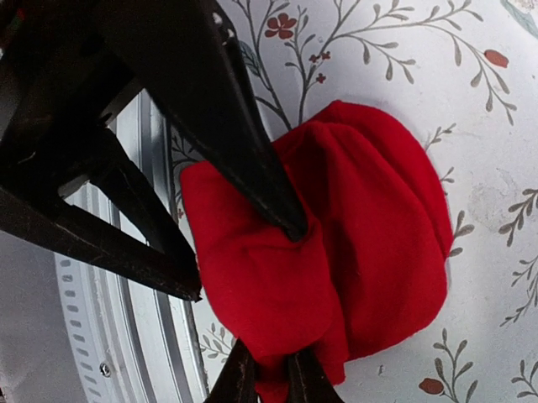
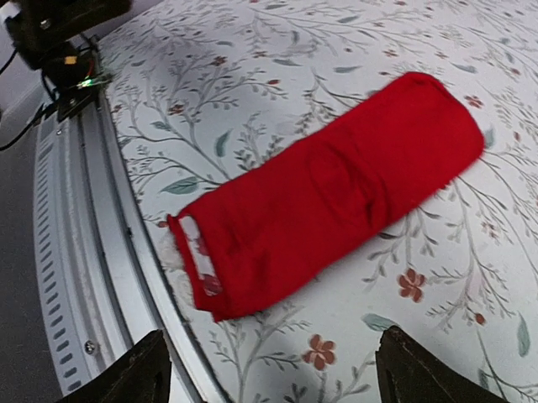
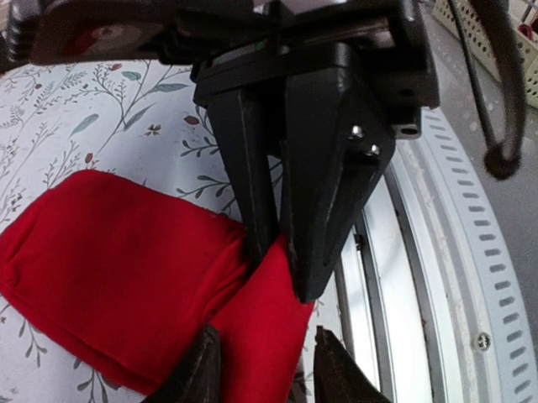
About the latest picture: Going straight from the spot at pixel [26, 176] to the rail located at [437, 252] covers 255 mm.
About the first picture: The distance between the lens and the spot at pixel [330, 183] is 96 mm.
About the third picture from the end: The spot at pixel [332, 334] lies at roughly 83 mm from the camera.
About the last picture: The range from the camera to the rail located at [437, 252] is 140 mm.
